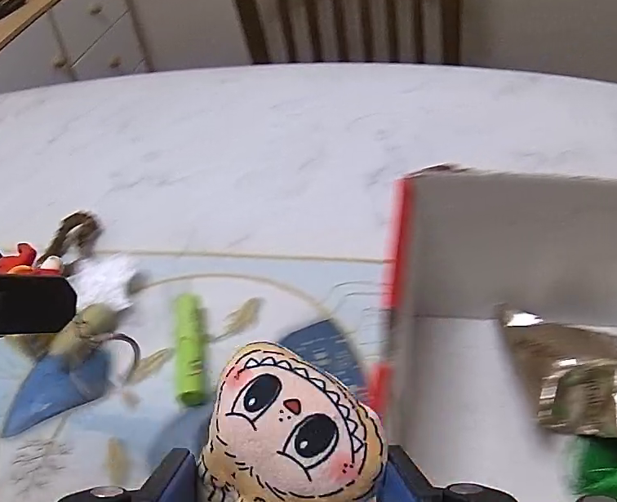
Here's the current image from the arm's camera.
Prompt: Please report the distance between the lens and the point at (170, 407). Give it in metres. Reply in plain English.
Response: The estimated depth of the point at (170, 407) from the camera is 0.359 metres.

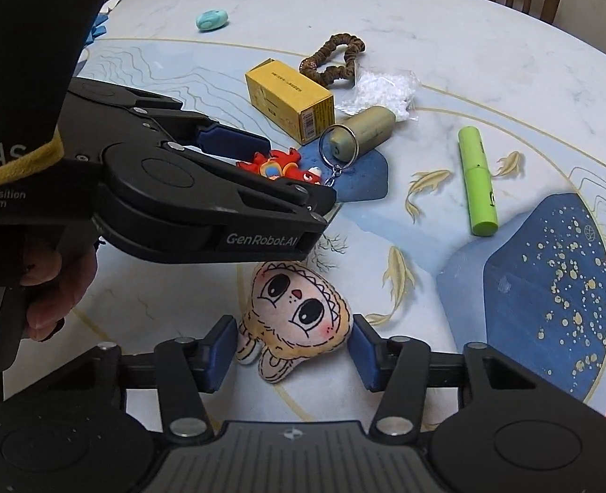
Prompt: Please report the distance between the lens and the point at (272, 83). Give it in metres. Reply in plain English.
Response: The estimated depth of the point at (272, 83) from the camera is 0.232 metres.

